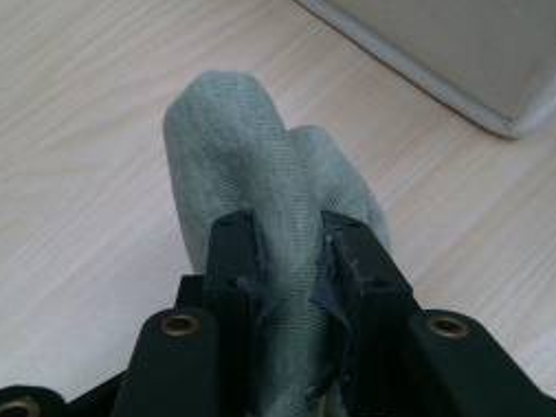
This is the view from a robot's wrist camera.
Question: Please report the distance between the lens and point (108,187).
Answer: Looking through the camera, point (108,187) is about 0.203 meters away.

Question: What's the camera's distance to the grey-green cloth at (264,185)? If something is missing from the image, reply not visible.
Answer: From where the picture was taken, the grey-green cloth at (264,185) is about 0.112 meters away.

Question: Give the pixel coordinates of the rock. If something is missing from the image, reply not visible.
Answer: not visible

Question: What's the range from the camera to point (438,303)?
Answer: The range from the camera to point (438,303) is 0.180 meters.

